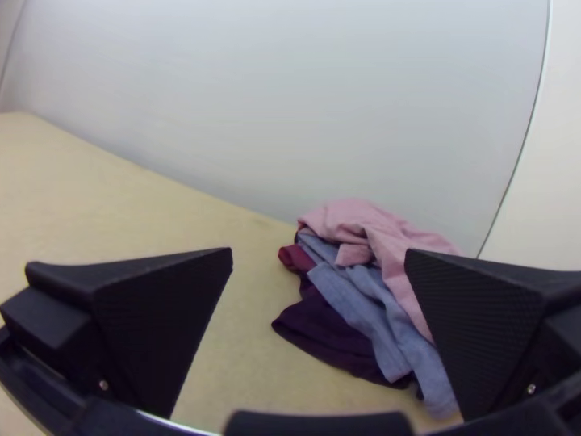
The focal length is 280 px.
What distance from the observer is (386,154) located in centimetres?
58.1

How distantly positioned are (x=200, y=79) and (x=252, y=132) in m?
0.18

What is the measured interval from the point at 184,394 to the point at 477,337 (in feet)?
0.67

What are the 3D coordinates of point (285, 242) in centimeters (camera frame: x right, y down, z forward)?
(-0.9, 4.3, 48.7)

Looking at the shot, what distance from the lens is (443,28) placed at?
0.47m

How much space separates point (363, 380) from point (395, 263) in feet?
0.42

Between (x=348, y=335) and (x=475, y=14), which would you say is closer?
(x=348, y=335)

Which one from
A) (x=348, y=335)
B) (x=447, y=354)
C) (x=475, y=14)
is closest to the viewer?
(x=447, y=354)

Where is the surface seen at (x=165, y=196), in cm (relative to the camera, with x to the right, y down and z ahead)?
(-23.3, -3.4, 47.5)

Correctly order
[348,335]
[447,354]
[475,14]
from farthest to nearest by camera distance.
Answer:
[475,14], [348,335], [447,354]

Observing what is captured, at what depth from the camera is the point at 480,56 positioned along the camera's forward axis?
0.48 m

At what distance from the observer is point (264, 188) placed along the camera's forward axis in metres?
0.62

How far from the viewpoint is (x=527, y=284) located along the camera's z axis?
0.133 feet

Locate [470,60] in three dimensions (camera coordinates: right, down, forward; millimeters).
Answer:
(435, -375, 488)

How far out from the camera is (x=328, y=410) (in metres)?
0.20

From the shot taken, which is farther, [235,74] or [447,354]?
[235,74]

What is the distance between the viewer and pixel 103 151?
1.794 feet

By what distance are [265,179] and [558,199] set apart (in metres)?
0.84

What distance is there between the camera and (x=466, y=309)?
2.40 inches

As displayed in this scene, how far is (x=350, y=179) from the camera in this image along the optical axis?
604 mm

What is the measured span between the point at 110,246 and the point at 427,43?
71.7 centimetres

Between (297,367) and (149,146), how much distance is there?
58.4 centimetres
